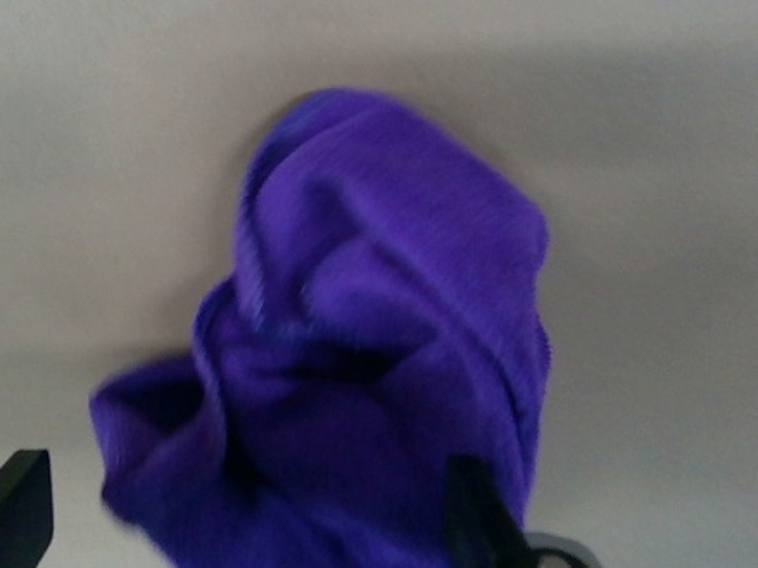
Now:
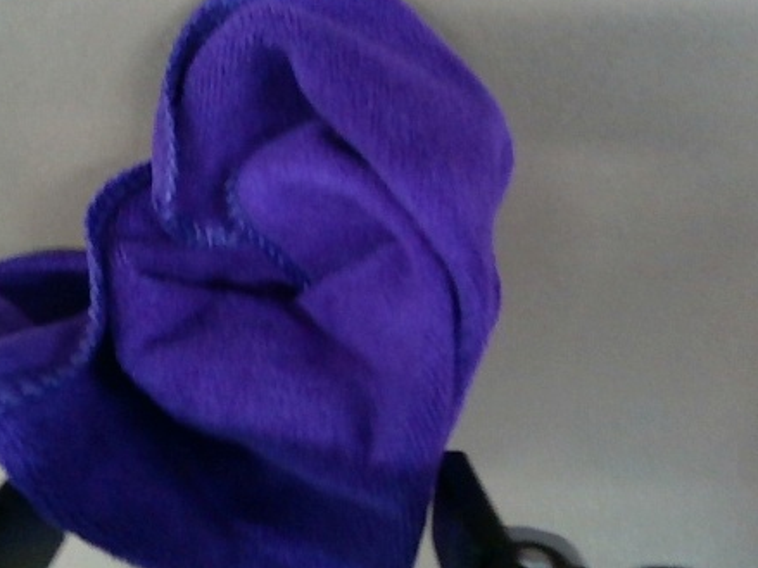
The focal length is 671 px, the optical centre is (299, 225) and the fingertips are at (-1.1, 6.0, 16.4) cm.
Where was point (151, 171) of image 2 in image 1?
[236, 283]
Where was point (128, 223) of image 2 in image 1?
[224, 330]
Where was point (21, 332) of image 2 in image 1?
[165, 443]
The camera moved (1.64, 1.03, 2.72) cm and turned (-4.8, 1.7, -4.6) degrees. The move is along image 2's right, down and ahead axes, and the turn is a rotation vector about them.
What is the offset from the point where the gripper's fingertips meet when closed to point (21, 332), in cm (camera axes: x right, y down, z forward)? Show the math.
Same point in image 1: (165, 443)
Lens distortion: small
With the camera's turn undone = (165, 443) rotated by (4.8, -1.7, 4.6) degrees = (133, 372)
Parallax in x = 133 - 21 = 112 px
Pixels from centre = 133 - 299 = -166 px
Depth = (focal length * move right - pixels from centre * move ahead) / parallax = (671 * 1.64 - (-166) * 2.72) / 112 = (1100.44 - (-451.52)) / 112 = 1551.96 / 112 = 13.9 cm
Right of the camera = (x - centre x) * depth / focal length = (21 - 299) * 13.9 / 671 = -5.8 cm
Down from the camera = (y - centre y) * depth / focal length = (332 - 225) * 13.9 / 671 = 2.2 cm
From the fingertips = (right, down, depth) - fingertips = (-5.8, 2.2, 13.9) - (-1.1, 6.0, 16.4) = (-4.7, -3.8, -2.5) cm
Would closing now pinch that exact spot? no
